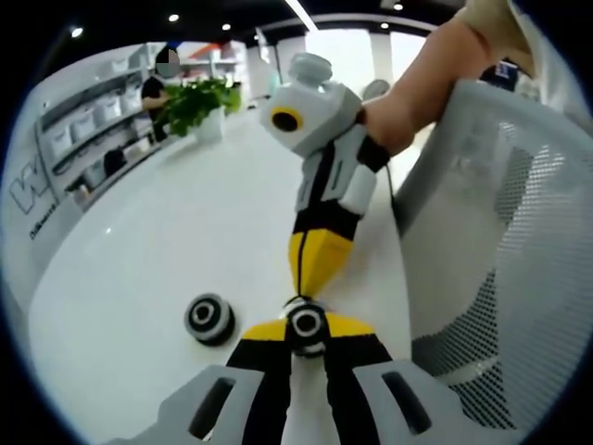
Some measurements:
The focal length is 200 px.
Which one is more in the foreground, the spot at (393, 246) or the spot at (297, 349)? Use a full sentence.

Between the spot at (393, 246) and the spot at (297, 349), the lens is nearest to the spot at (297, 349).

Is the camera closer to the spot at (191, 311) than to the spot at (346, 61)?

yes

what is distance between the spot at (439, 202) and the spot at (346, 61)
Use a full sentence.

The direct distance between the spot at (439, 202) and the spot at (346, 61) works out to 432 cm.

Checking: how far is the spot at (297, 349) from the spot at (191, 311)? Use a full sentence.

A straight line from the spot at (297, 349) to the spot at (191, 311) would be 9 cm long.

